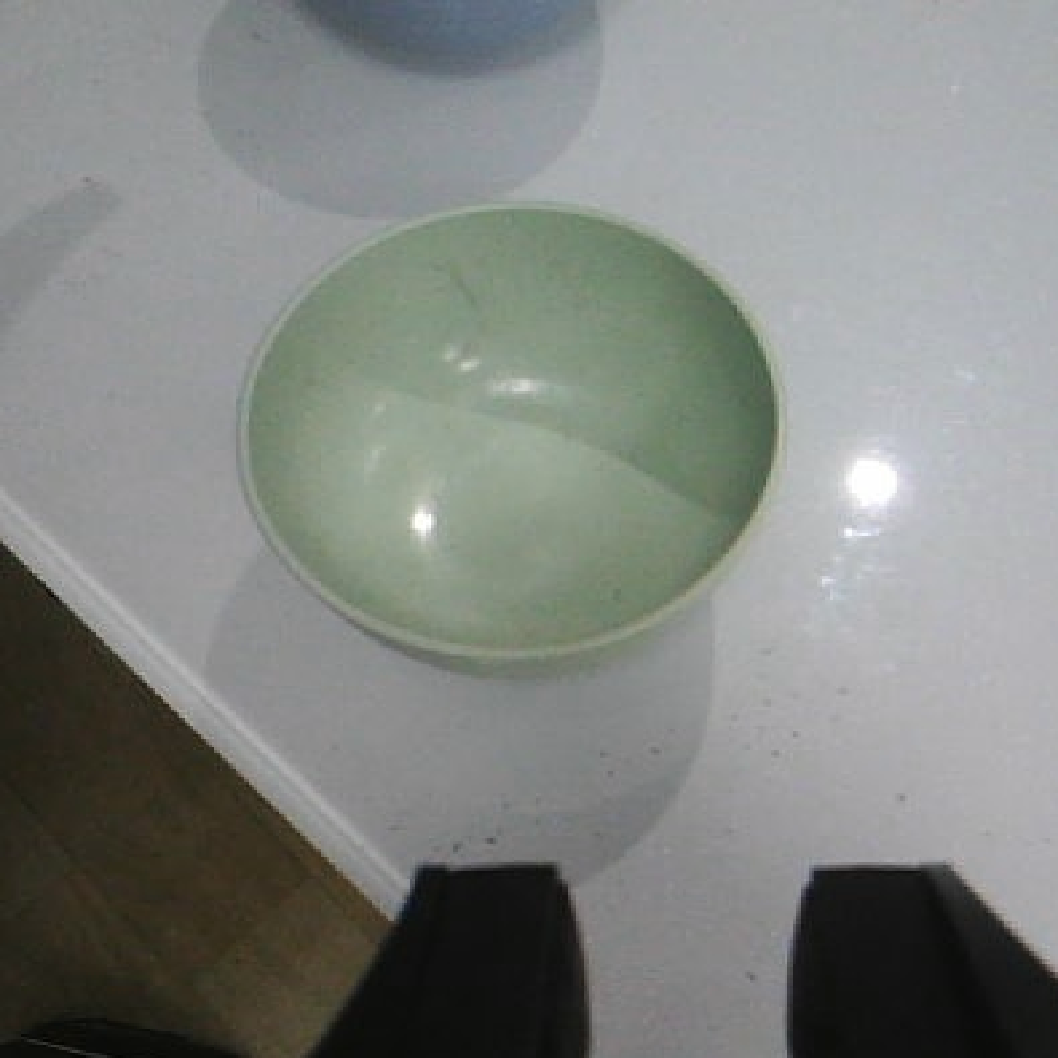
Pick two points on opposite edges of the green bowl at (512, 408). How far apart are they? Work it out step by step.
True size ≈ 12.9 cm
Edge pixels: (242, 433), (778, 433)
Size in the image = 778 - 242 = 536 px
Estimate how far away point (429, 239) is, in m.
0.347
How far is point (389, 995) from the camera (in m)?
0.093
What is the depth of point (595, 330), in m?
0.372
